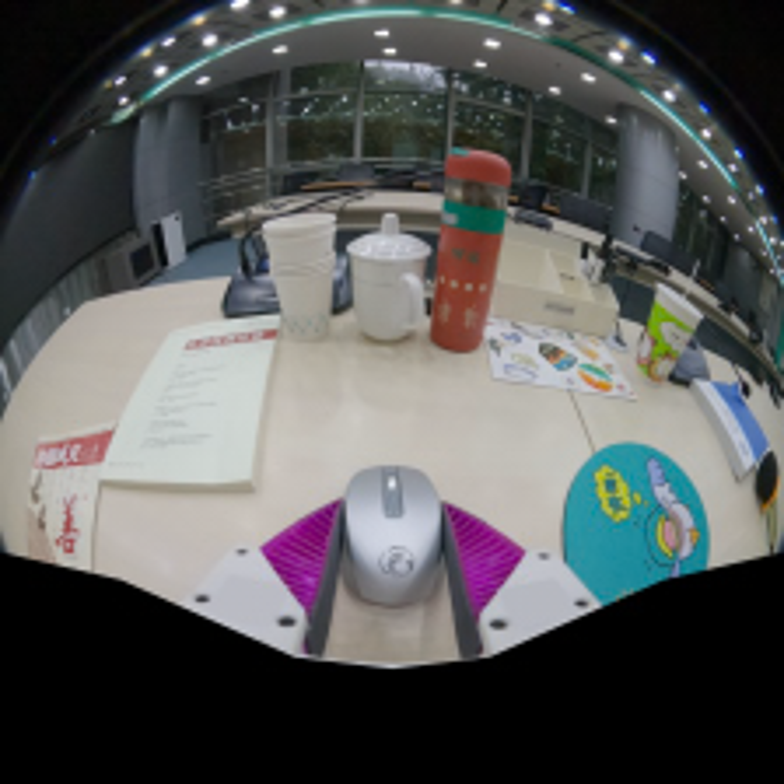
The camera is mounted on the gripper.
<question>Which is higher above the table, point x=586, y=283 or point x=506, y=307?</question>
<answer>point x=586, y=283</answer>
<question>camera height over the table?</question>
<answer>7.8 in</answer>
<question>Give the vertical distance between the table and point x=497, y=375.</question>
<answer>0.0 in</answer>
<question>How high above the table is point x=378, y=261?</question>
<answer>4.1 in</answer>
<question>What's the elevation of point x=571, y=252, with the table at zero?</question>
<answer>4.0 in</answer>
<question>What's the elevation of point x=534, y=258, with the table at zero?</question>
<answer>3.2 in</answer>
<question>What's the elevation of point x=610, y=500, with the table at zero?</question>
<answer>0.0 in</answer>
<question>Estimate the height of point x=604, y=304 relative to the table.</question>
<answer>2.0 in</answer>
